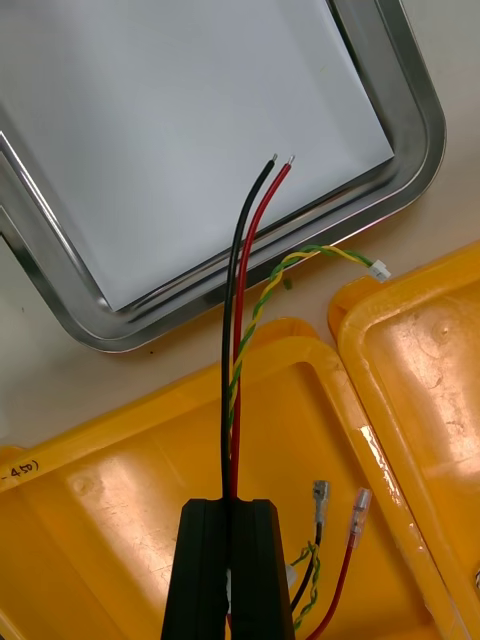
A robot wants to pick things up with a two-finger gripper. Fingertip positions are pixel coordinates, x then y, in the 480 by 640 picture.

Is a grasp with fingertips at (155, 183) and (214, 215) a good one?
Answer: No

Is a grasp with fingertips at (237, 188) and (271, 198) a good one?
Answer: Yes

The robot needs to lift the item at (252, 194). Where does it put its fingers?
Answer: [[233, 184], [273, 203]]

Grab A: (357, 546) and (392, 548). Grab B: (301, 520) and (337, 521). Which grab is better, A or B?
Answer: B

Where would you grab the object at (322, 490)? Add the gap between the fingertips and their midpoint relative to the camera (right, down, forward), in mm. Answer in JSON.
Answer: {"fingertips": [[292, 540], [334, 543]], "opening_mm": 35, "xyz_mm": [68, 185, 325]}

